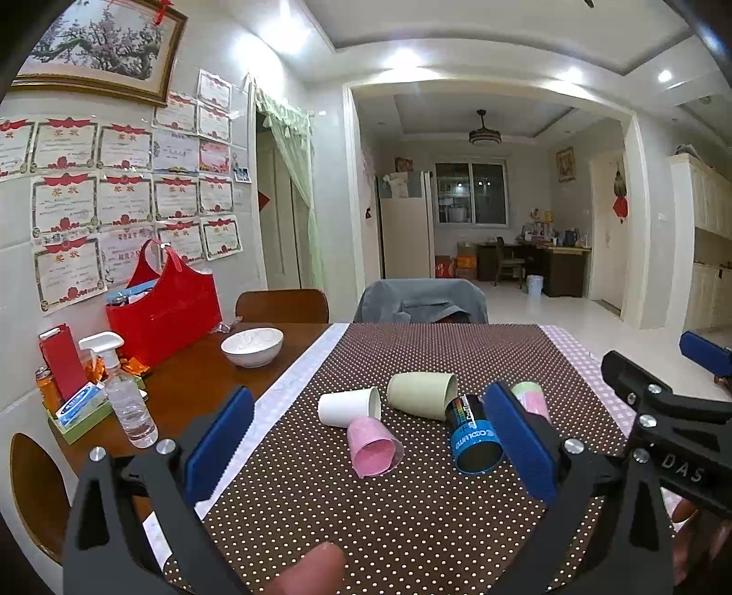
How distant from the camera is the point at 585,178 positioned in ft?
9.329

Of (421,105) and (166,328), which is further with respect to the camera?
(421,105)

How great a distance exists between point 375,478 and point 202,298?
85.0cm

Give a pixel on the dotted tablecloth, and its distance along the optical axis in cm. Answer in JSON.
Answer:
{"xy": [411, 527], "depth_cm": 24.4}

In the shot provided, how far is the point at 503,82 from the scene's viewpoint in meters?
1.757

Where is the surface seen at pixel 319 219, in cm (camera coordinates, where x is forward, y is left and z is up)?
(242.2, 43.2, 77.9)

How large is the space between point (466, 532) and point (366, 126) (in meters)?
3.944

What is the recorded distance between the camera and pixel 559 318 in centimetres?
259.0

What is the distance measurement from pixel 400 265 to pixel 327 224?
71.04 inches

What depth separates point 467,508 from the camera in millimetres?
260

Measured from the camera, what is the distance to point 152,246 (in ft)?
2.688

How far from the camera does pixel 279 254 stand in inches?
95.85

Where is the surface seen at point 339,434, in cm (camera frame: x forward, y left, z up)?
(42.0, 4.6, -20.5)

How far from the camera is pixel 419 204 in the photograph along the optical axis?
12.149 feet

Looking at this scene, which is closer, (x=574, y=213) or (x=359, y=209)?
(x=359, y=209)

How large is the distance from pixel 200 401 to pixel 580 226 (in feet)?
15.322

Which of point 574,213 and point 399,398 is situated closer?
point 399,398

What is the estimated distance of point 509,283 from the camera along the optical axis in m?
4.214
